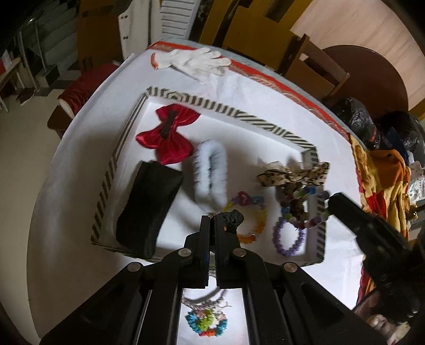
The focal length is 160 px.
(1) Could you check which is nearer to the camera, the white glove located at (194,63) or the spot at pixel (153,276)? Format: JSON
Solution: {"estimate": "spot at pixel (153,276)"}
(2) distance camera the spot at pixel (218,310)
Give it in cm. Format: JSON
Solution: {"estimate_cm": 17}
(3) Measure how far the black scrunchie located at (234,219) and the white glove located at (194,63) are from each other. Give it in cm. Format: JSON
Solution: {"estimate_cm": 35}
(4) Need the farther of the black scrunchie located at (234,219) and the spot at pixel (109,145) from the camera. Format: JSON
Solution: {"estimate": "spot at pixel (109,145)"}
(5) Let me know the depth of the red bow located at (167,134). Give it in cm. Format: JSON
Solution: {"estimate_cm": 20}
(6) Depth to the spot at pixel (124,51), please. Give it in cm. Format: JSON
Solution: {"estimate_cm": 54}
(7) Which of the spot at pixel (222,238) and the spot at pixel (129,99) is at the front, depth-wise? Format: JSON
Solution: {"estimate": "spot at pixel (222,238)"}
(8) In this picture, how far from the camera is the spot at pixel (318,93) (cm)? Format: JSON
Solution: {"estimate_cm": 73}
